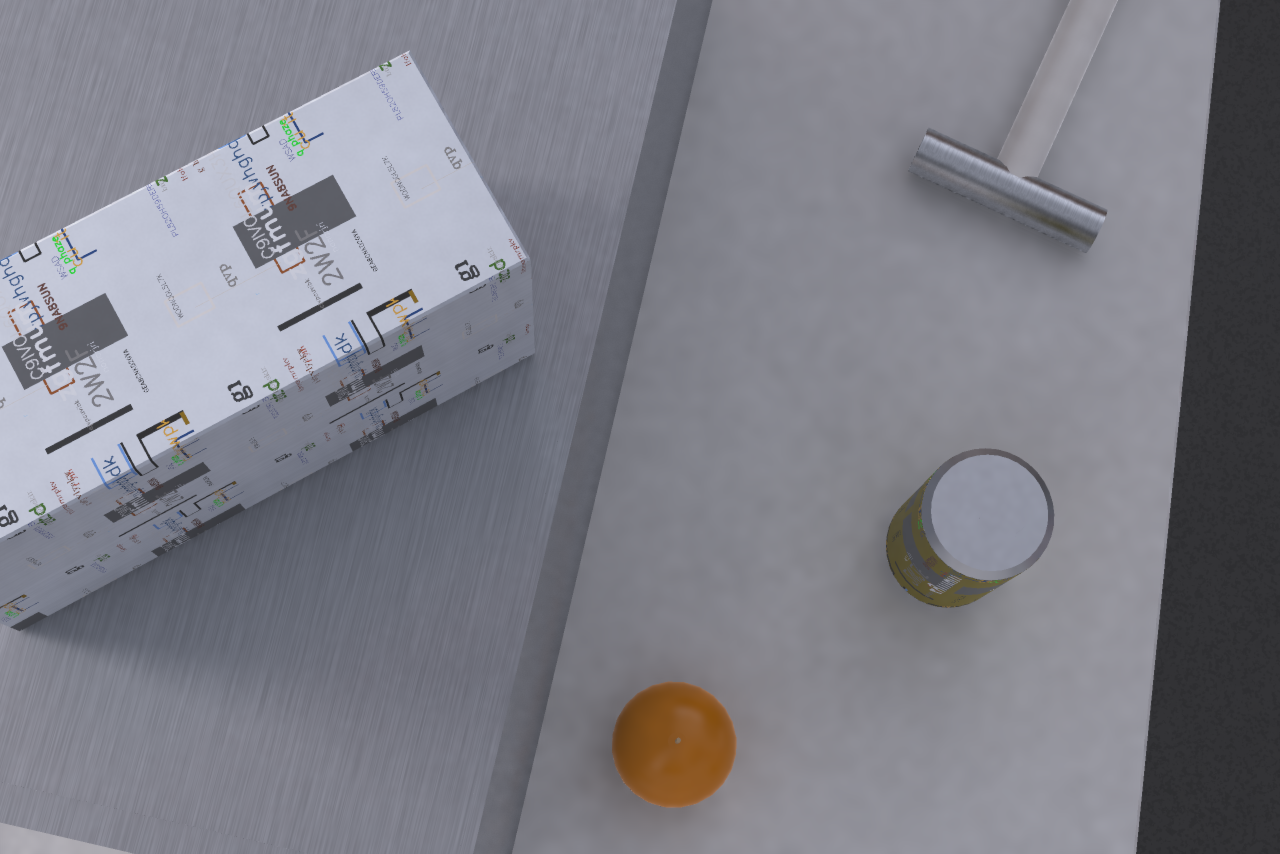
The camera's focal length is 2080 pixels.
camera range to the can at [970, 528] (centimetres): 101.9
sensor-to-hammer at [1030, 142] distance (centimetres): 116.3
the surface at [594, 329] camera range (centimetres): 62.8
farther target (the surface at [964, 521], the surface at [458, 319]): surface at [964, 521]
the surface at [141, 294] depth from viewpoint (centimetres): 52.1
further back: the surface at [497, 420] or the surface at [689, 738]: surface at [689, 738]
the surface at [619, 821] camera range (centimetres): 110.4
